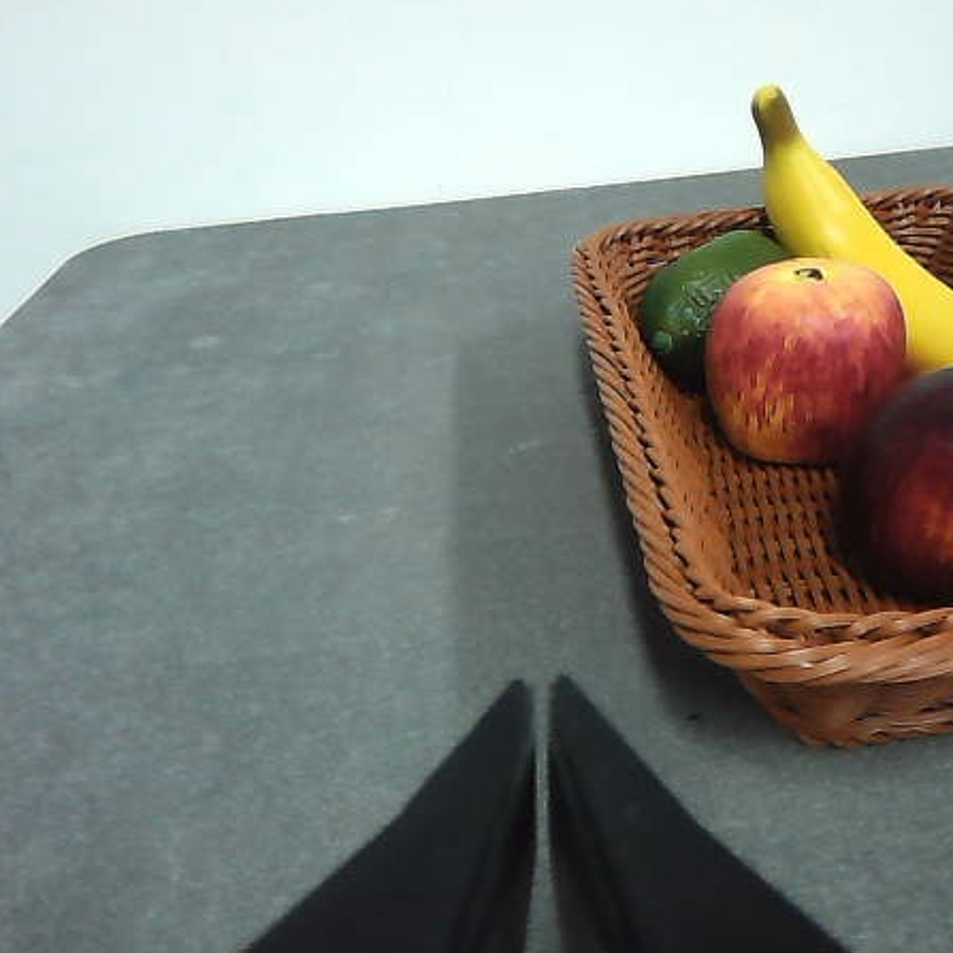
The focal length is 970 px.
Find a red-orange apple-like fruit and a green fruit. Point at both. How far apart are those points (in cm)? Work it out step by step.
Red-orange apple-like fruit: at (809, 329), depth: about 32.0 cm
Green fruit: at (681, 301), depth: about 38.9 cm
Gap across the image: about 3.9 cm
Depth gap = 38.9 - 32.0 = 6.9 cm
Total distance = sqrt(gap across the image^2 + depth gap^2) = sqrt(3.9^2 + 6.9^2) = 7.9 cm
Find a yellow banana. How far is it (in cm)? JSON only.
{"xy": [817, 216], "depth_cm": 39.8}
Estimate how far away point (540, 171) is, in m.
0.709
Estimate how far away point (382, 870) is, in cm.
7.9
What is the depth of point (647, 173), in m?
0.718
